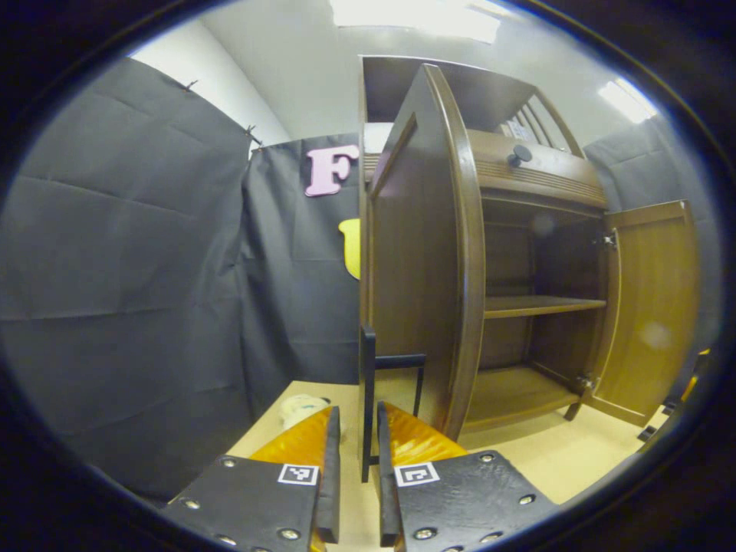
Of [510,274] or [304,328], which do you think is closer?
[510,274]

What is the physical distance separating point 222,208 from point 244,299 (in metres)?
0.56

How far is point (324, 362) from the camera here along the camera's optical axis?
123.9cm

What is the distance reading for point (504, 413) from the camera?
39.5 cm

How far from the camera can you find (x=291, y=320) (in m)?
1.24

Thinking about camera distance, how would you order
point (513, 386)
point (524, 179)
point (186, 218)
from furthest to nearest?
1. point (186, 218)
2. point (513, 386)
3. point (524, 179)

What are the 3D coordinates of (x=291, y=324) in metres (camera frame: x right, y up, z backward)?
(-0.405, -0.296, -1.242)

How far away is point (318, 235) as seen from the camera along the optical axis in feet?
4.15

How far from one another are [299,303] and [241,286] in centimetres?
33.7

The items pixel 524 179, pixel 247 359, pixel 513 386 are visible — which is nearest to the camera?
pixel 524 179

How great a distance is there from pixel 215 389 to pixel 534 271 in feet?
4.51

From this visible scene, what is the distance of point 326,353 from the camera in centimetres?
124.1

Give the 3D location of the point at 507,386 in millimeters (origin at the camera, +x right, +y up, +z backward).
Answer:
(394, -338, -535)

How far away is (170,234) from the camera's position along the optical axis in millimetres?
711

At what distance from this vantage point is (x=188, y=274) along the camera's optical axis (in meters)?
0.81

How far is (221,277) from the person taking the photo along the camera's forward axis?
1.03 m

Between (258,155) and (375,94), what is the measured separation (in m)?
0.95

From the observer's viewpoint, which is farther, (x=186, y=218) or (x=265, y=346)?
(x=265, y=346)

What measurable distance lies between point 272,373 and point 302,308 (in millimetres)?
467

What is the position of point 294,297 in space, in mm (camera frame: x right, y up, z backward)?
(-386, -127, -1253)

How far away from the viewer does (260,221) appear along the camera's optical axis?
123.4 cm

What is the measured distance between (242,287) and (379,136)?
1.12m
